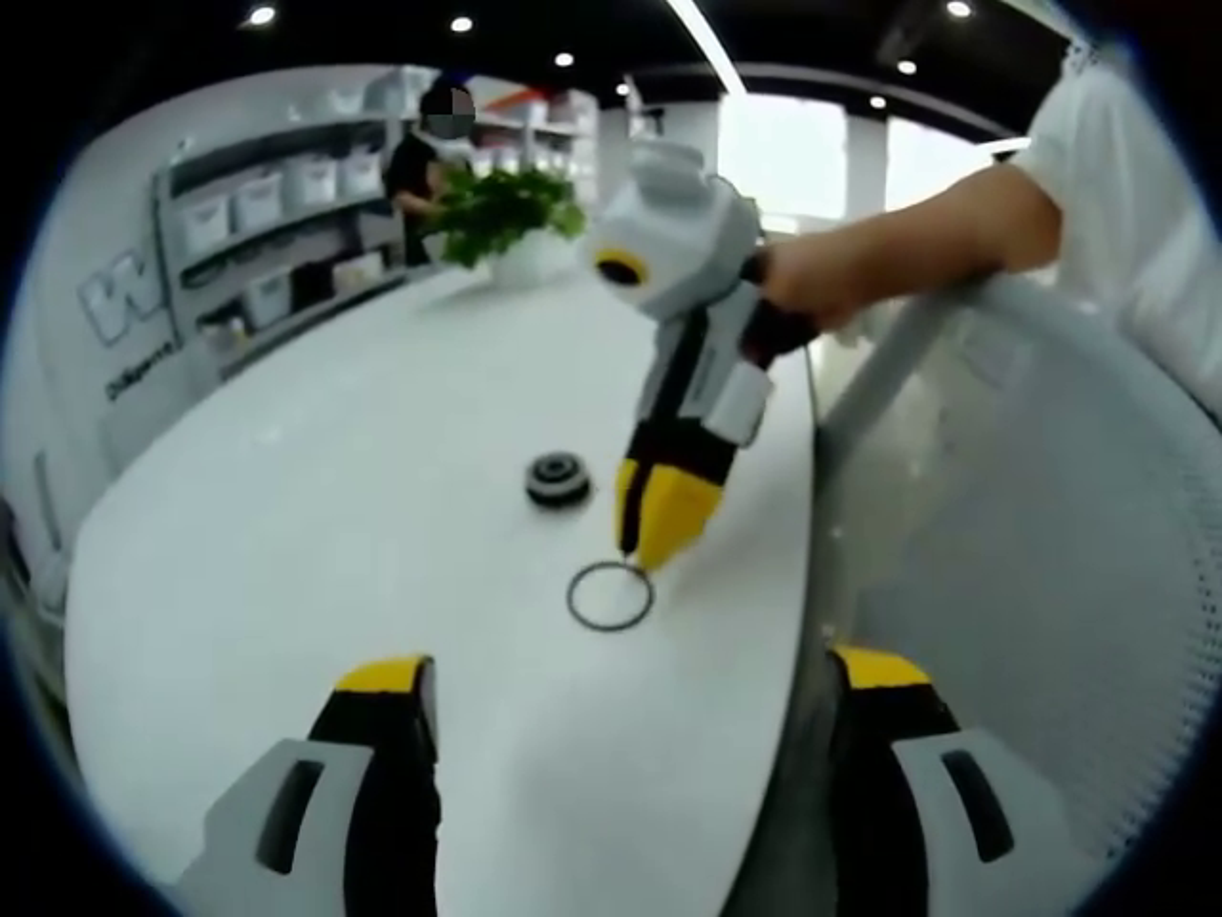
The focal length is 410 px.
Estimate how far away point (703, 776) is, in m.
0.130
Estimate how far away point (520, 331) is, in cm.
55.5
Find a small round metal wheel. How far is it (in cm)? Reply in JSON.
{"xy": [558, 478], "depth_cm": 25.5}
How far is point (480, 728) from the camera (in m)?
0.148
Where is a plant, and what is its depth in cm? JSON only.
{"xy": [489, 211], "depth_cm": 65.6}
